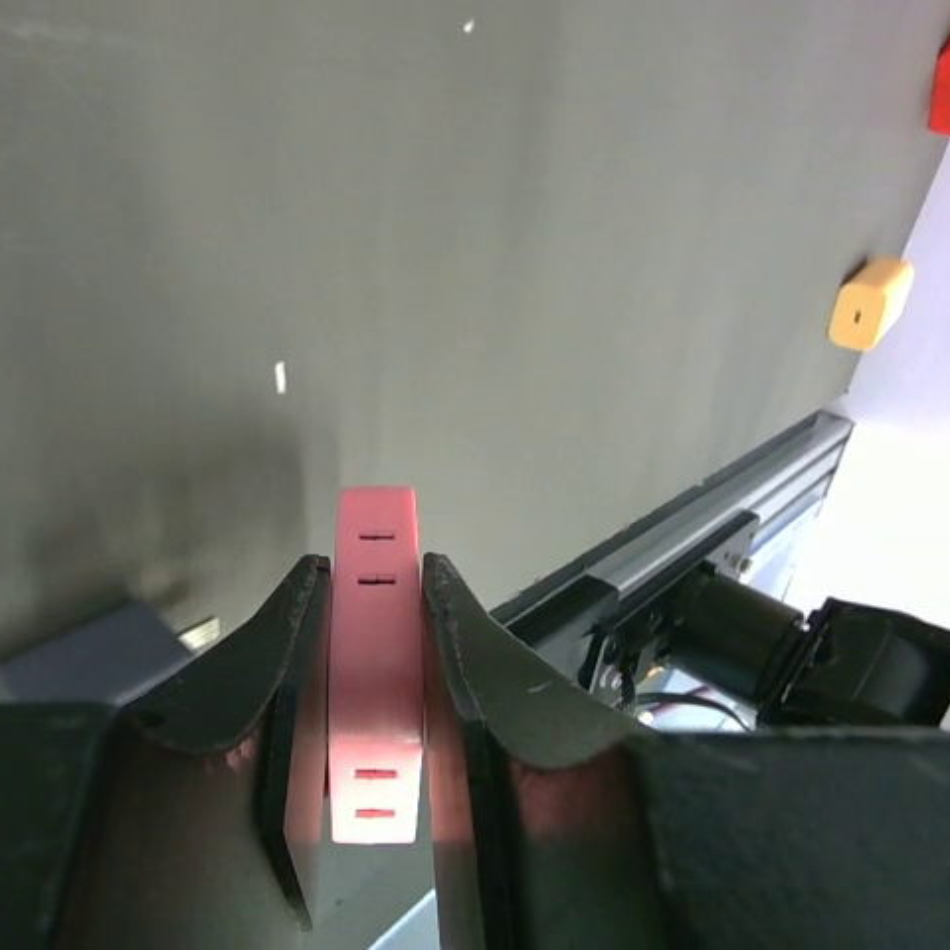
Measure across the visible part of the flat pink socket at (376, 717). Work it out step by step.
Real span ≈ 6.8 cm
Edges: (376, 487), (376, 844)
Span in the image = 844 − 487 = 357 px
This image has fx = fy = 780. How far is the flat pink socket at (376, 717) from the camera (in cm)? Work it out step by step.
Depth = focal length × real span / span in the image = 780 × 6.8 / 357 = 14.9 cm
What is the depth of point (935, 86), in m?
0.43
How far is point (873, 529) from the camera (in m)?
0.66
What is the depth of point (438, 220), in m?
0.19
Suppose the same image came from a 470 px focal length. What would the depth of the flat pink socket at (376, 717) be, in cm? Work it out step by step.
Depth = focal length × real span / span in the image = 470 × 6.8 / 357 = 9.0 cm
